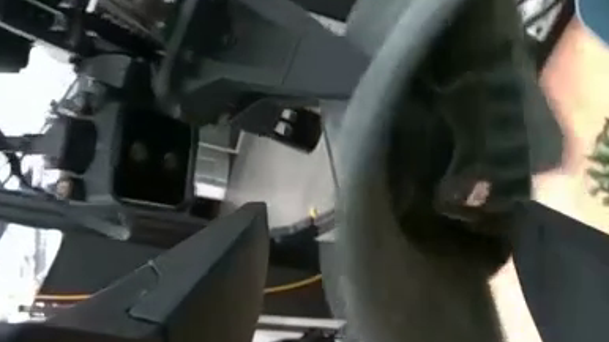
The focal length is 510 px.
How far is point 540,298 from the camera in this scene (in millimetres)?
90

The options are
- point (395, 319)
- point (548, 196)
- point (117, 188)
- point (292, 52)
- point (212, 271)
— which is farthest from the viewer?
point (548, 196)

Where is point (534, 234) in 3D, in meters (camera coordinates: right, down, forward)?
(0.043, 0.012, 0.092)

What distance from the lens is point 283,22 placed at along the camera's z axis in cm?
19.1

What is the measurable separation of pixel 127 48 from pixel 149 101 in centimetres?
2.6

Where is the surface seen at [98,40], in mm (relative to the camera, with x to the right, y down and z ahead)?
(-79, -51, 198)

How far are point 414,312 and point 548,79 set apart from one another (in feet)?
1.78

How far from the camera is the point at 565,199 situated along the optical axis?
52.8cm

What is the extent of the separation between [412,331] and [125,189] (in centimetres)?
14.0

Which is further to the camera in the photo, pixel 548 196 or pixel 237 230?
pixel 548 196

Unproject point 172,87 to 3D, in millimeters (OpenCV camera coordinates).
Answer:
(-50, -33, 197)

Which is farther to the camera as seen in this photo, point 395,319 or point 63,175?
point 63,175

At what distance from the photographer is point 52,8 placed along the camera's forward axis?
17.0 centimetres

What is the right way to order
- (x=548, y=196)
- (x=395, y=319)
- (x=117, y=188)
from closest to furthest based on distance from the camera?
1. (x=395, y=319)
2. (x=117, y=188)
3. (x=548, y=196)

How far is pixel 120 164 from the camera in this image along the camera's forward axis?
219 millimetres

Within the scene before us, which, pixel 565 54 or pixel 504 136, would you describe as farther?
pixel 565 54

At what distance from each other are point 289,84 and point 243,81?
19 millimetres

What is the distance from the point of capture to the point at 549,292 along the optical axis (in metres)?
0.09

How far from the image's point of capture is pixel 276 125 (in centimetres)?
24.8

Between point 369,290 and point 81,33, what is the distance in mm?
137

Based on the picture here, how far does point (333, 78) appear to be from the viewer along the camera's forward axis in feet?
0.60

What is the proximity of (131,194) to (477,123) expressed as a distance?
0.15 metres

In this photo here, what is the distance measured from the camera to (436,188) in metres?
0.15
